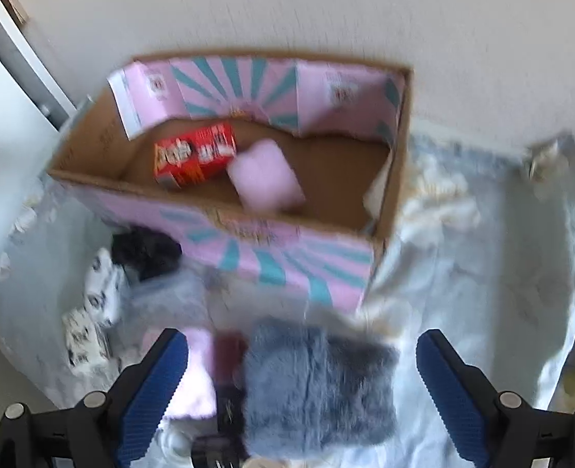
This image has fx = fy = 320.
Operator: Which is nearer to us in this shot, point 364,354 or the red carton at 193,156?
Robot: point 364,354
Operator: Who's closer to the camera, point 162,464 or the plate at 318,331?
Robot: The camera can't see the plate from here.
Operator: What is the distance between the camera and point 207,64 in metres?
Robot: 0.272m
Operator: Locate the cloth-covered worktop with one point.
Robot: 479,308
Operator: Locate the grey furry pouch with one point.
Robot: 320,391
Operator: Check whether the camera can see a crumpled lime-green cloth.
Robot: no
